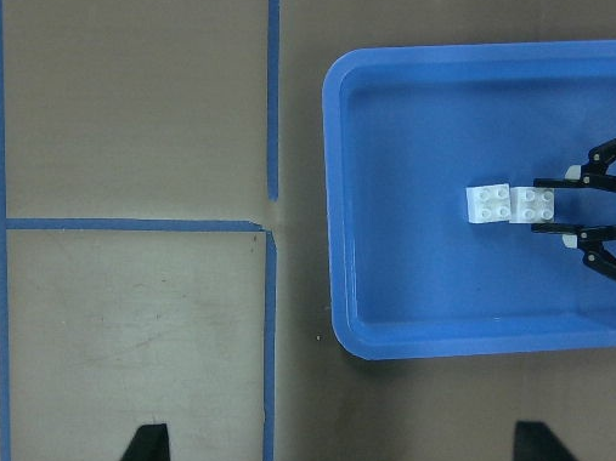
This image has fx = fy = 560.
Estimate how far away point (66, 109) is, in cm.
49.8
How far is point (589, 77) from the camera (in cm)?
50.9
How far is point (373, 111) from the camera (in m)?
0.505
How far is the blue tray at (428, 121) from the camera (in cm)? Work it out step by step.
Real size ≈ 26.3 cm
Opposite edges: (501, 45), (512, 351)
Size in the image = sqrt((512 - 501)^2 + (351 - 45)^2) = 306 px
Depth = focal length * real size / size in the image = 560 * 26.3 / 306 = 48.1 cm
